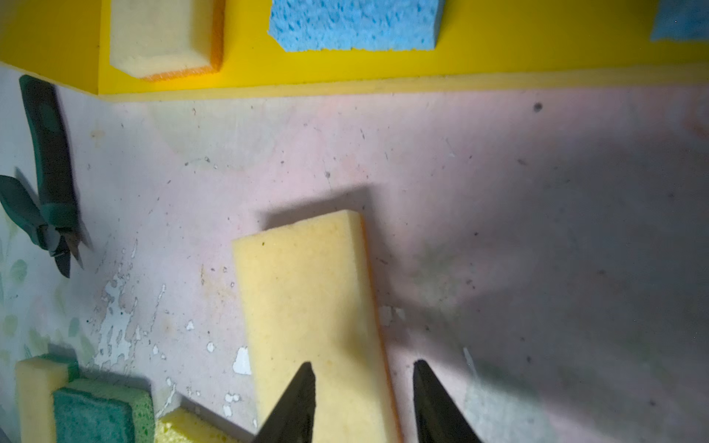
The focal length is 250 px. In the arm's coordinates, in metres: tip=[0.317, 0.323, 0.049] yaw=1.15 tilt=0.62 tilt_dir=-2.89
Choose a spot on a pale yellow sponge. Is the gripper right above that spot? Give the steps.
Pale yellow sponge: at (307, 299)
Going straight down, the gripper lands at: (368, 360)
Gap right in the picture ≈ -0.030 m
Gap up in the picture ≈ 0.021 m
Picture right, in the arm's axes = (cos(yaw), sin(yaw)) = (cos(1.15), sin(1.15)) = (0.408, 0.913)
Picture up, in the arm's axes = (-sin(yaw), cos(yaw)) = (-0.913, 0.408)
Move = gap right · picture right + gap up · picture up = -0.030 · (0.408, 0.913) + 0.021 · (-0.913, 0.408) = (-0.031, -0.019) m
Goal = tip + move = (0.317, 0.323) + (-0.031, -0.019) = (0.286, 0.304) m
Distance to move = √((-0.031)² + (-0.019)²) = 0.036 m
Lined up (within 0.02 m)? 0.036 ≥ 0.02, so no
